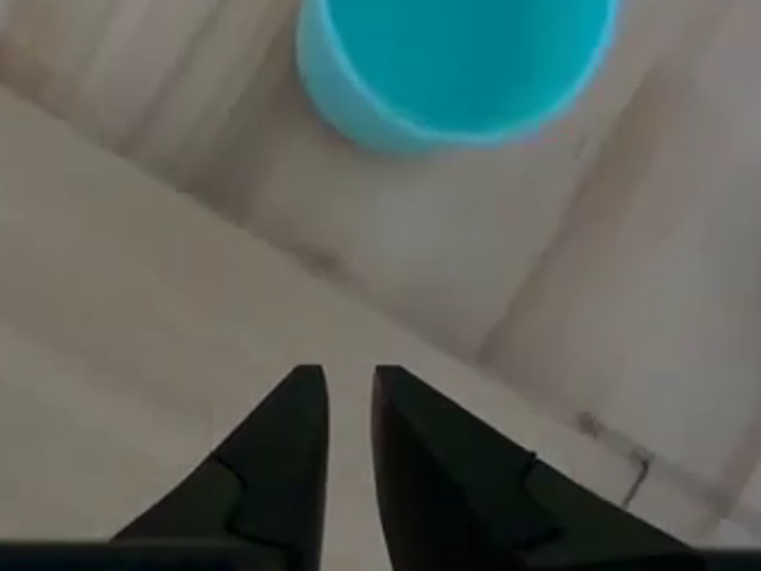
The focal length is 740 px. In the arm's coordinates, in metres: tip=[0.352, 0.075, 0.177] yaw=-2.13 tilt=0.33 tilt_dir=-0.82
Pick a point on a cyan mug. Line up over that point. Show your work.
Cyan mug: at (458, 10)
Going straight down, the gripper lands at: (285, 325)
Gap right in the picture ≈ 0.065 m
Gap up in the picture ≈ 0.114 m
Picture right, in the arm's axes = (cos(yaw), sin(yaw)) = (cos(-2.13), sin(-2.13)) = (-0.531, -0.848)
Picture up, in the arm's axes = (-sin(yaw), cos(yaw)) = (0.848, -0.531)
Move = gap right × picture right + gap up × picture up = 0.065 × (-0.531, -0.848) + 0.114 × (0.848, -0.531) = (0.062, -0.116) m
Target = tip + move = (0.352, 0.075) + (0.062, -0.116) = (0.414, -0.041) m
Length of the move = √(0.062² + (-0.116)²) = 0.132 m
Lined up before moving (within 0.02 m)? 0.132 ≥ 0.02, so no
